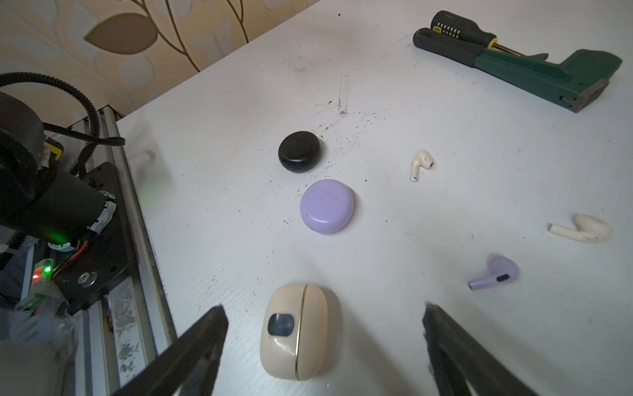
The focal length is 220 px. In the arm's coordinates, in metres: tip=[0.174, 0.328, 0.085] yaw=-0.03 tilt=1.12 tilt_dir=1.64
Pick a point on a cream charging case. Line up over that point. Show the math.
Cream charging case: pixel (294, 329)
Spot straight below the gripper: (345, 341)
Offset right in the picture ≈ -0.029 m
Offset up in the picture ≈ 0.003 m
Picture right, in the arm's axes = (cos(yaw), sin(yaw)) = (cos(-0.03), sin(-0.03)) = (1.000, -0.030)
Picture up, in the arm's axes = (-sin(yaw), cos(yaw)) = (0.030, 1.000)
Move = offset right * picture right + offset up * picture up = -0.029 * (1.000, -0.030) + 0.003 * (0.030, 1.000) = (-0.029, 0.004) m
New position = tip + move = (0.174, 0.328) + (-0.029, 0.004) = (0.145, 0.332) m
Length of the move = sqrt((-0.029)^2 + 0.004^2) = 0.029 m
Lined up already (within 0.02 m)? 0.029 >= 0.02, so no
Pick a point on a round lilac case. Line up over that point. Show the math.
Round lilac case: pixel (327, 205)
Spot straight below the gripper: (345, 341)
Offset right in the picture ≈ -0.008 m
Offset up in the picture ≈ 0.092 m
Picture right, in the arm's axes = (cos(yaw), sin(yaw)) = (cos(-0.03), sin(-0.03)) = (1.000, -0.030)
Picture up, in the arm's axes = (-sin(yaw), cos(yaw)) = (0.030, 1.000)
Move = offset right * picture right + offset up * picture up = -0.008 * (1.000, -0.030) + 0.092 * (0.030, 1.000) = (-0.005, 0.092) m
New position = tip + move = (0.174, 0.328) + (-0.005, 0.092) = (0.169, 0.420) m
Length of the move = sqrt((-0.005)^2 + 0.092^2) = 0.092 m
Lined up already (within 0.02 m)? 0.092 >= 0.02, so no
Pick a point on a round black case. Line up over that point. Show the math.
Round black case: pixel (300, 151)
Spot straight below the gripper: (345, 341)
Offset right in the picture ≈ -0.037 m
Offset up in the picture ≈ 0.163 m
Picture right, in the arm's axes = (cos(yaw), sin(yaw)) = (cos(-0.03), sin(-0.03)) = (1.000, -0.030)
Picture up, in the arm's axes = (-sin(yaw), cos(yaw)) = (0.030, 1.000)
Move = offset right * picture right + offset up * picture up = -0.037 * (1.000, -0.030) + 0.163 * (0.030, 1.000) = (-0.032, 0.164) m
New position = tip + move = (0.174, 0.328) + (-0.032, 0.164) = (0.142, 0.492) m
Length of the move = sqrt((-0.032)^2 + 0.164^2) = 0.167 m
Lined up already (within 0.02 m)? 0.167 >= 0.02, so no
